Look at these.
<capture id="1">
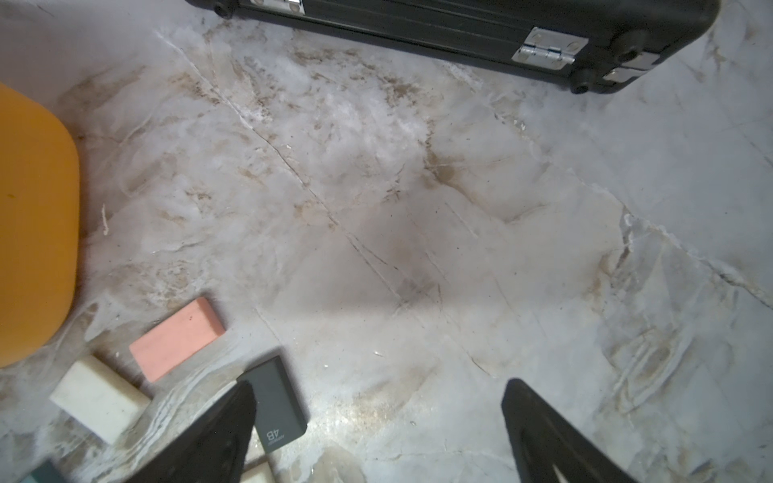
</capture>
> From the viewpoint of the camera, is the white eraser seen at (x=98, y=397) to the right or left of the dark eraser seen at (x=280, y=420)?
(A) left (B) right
(A) left
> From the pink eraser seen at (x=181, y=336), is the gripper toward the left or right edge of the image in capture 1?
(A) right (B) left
(A) right
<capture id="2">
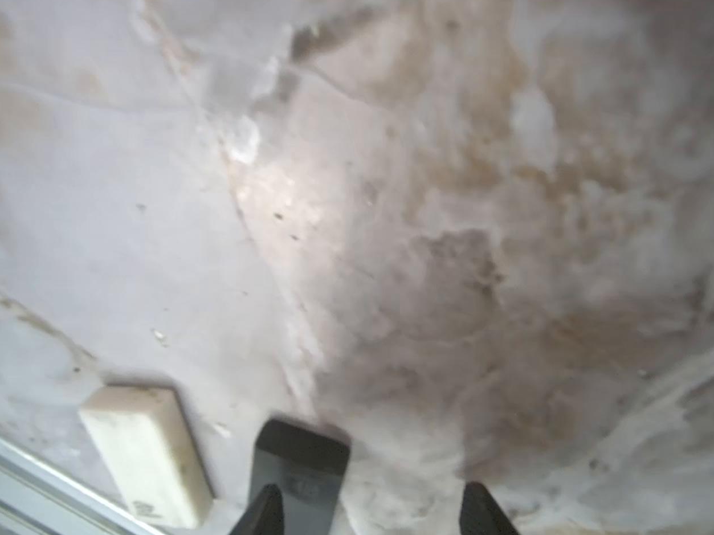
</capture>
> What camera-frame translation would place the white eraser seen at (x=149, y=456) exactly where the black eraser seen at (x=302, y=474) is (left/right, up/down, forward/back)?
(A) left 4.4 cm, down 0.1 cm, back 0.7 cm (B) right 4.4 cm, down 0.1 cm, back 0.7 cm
(B) right 4.4 cm, down 0.1 cm, back 0.7 cm
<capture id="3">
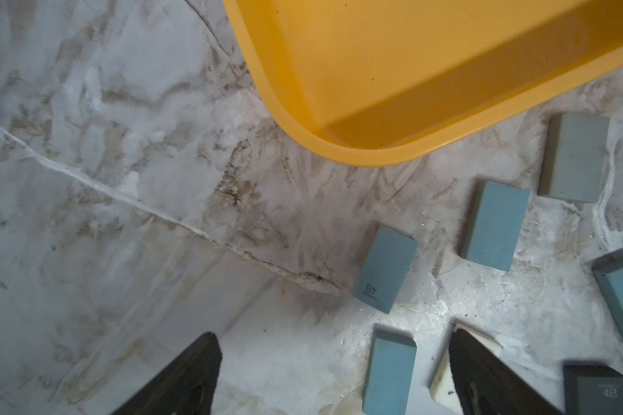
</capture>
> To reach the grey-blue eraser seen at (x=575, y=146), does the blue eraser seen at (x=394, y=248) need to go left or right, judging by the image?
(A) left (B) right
(B) right
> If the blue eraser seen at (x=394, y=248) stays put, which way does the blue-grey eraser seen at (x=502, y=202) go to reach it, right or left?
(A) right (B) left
(B) left
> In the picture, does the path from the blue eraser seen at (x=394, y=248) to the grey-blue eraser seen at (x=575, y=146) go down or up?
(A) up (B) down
(A) up
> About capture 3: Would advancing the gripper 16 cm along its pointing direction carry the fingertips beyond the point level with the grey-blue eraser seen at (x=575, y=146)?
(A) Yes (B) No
(A) Yes
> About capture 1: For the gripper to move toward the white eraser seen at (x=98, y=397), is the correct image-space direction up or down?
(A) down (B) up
(A) down
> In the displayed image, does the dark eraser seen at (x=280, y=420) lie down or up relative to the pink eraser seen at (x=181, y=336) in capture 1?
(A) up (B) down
(B) down
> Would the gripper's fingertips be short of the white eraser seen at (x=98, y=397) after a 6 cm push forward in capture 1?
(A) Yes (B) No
(B) No
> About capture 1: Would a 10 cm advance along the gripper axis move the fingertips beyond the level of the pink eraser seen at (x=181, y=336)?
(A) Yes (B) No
(A) Yes
